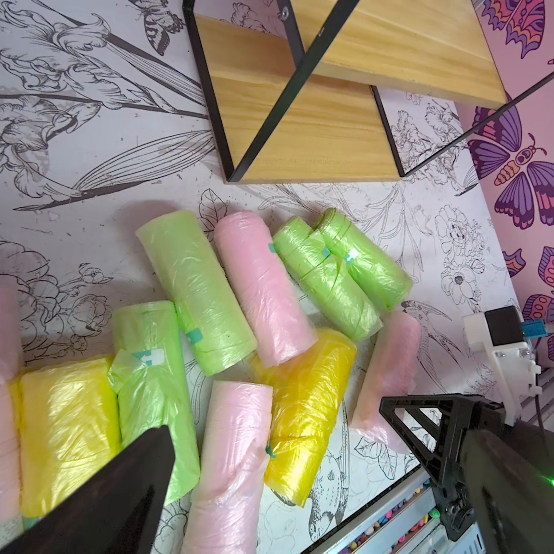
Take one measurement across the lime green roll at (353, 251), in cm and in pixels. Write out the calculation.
True size: about 13.7 cm
Opposite edges: (320, 219), (402, 300)
Apparent size = sqrt((402 - 320)^2 + (300 - 219)^2) = 115 px
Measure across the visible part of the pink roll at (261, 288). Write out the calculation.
True size: about 13.8 cm
Opposite edges: (228, 215), (293, 356)
Apparent size = sqrt((293 - 228)^2 + (356 - 215)^2) = 155 px
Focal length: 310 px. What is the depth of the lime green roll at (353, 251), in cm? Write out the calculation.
Depth = focal length * true size / apparent size = 310 * 13.7 / 115 = 36.9 cm
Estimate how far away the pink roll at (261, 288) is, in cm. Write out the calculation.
Depth = focal length * true size / apparent size = 310 * 13.8 / 155 = 27.6 cm
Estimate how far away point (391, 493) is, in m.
0.361
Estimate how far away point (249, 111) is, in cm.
37.1
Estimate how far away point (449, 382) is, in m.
0.456
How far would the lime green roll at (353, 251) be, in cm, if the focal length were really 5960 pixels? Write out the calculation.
Depth = focal length * true size / apparent size = 5960 * 13.7 / 115 = 710.0 cm
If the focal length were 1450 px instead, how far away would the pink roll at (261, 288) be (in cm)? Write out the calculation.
Depth = focal length * true size / apparent size = 1450 * 13.8 / 155 = 129.1 cm
